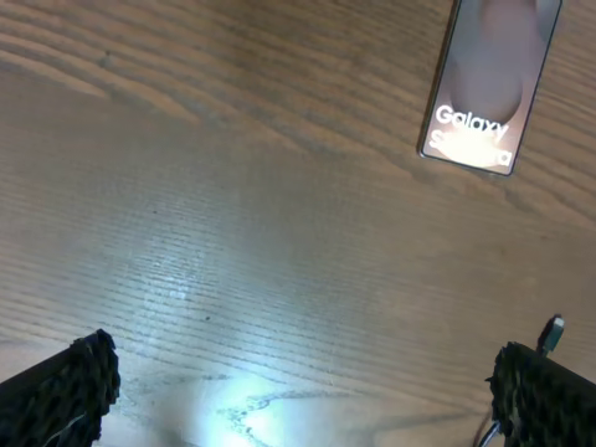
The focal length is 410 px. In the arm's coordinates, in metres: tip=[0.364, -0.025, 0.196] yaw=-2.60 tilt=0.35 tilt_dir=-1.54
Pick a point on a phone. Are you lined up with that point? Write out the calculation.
Phone: pixel (499, 32)
Going straight down, the gripper lands at: (254, 228)
Offset right in the picture ~ 0.175 m
Offset up in the picture ~ 0.141 m
Picture right, in the arm's axes = (cos(yaw), sin(yaw)) = (cos(-2.60), sin(-2.60)) = (-0.857, -0.516)
Picture up, in the arm's axes = (-sin(yaw), cos(yaw)) = (0.516, -0.857)
Move = offset right * picture right + offset up * picture up = 0.175 * (-0.857, -0.516) + 0.141 * (0.516, -0.857) = (-0.077, -0.211) m
New position = tip + move = (0.364, -0.025) + (-0.077, -0.211) = (0.287, -0.236) m
Distance to move = sqrt((-0.077)**2 + (-0.211)**2) = 0.225 m
Lined up (within 0.02 m)? 0.225 >= 0.02, so no
